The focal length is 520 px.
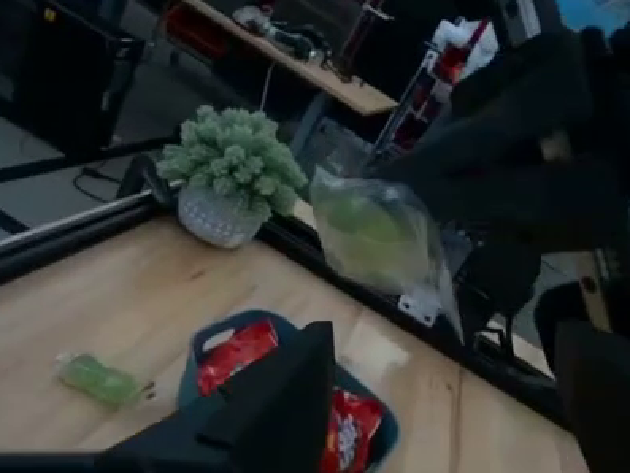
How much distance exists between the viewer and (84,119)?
2226 millimetres

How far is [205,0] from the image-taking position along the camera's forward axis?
7.646ft

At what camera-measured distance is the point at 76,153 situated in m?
2.286

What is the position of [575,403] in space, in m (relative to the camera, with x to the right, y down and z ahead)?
(0.048, 0.031, 0.089)

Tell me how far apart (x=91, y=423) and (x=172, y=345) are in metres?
0.100

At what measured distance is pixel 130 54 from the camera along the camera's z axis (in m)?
2.205

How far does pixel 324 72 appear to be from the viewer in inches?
95.21

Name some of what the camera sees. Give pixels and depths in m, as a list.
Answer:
- blue tray (207, 343): 0.386 m

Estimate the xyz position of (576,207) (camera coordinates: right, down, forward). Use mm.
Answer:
(80, -9, 148)

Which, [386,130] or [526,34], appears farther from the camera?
[386,130]

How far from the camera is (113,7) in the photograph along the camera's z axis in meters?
2.743

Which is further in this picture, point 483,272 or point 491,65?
point 483,272

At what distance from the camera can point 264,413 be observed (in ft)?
0.225

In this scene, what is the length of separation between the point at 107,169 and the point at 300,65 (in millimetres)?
925

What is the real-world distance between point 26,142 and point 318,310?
6.659ft

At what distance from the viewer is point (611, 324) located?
0.162 meters

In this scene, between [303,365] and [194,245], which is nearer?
[303,365]

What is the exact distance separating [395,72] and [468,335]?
9.600 feet
